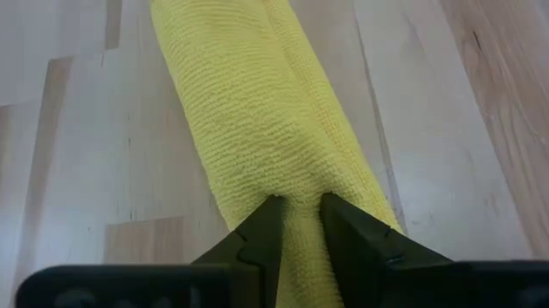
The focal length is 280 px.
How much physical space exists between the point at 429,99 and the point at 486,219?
49 mm

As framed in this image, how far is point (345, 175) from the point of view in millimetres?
109

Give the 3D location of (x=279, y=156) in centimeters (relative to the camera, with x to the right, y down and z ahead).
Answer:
(0.2, 0.1, 11.2)

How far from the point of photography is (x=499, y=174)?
0.103 m

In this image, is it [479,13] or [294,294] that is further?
[479,13]

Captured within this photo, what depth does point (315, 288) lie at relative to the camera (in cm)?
9.8

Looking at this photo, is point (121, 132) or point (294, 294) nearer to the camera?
point (294, 294)

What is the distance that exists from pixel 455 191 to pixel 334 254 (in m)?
0.052

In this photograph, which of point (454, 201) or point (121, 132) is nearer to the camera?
point (454, 201)

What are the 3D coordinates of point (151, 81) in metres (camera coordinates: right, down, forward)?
(-0.057, -0.034, 0.131)

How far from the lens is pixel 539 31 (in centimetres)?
11.7

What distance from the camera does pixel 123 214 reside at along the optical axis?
115 mm

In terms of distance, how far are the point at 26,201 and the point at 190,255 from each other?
7.6 centimetres

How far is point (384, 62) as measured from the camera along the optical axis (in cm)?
12.0

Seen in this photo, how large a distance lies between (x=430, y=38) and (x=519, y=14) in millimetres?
39

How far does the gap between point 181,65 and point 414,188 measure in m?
0.109

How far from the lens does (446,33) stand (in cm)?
12.1

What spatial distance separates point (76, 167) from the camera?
0.395 ft

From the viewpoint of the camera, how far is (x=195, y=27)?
0.127 metres

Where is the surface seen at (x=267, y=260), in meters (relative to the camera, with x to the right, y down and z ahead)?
(-0.002, 0.023, 0.062)

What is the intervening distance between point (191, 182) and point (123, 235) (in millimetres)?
33
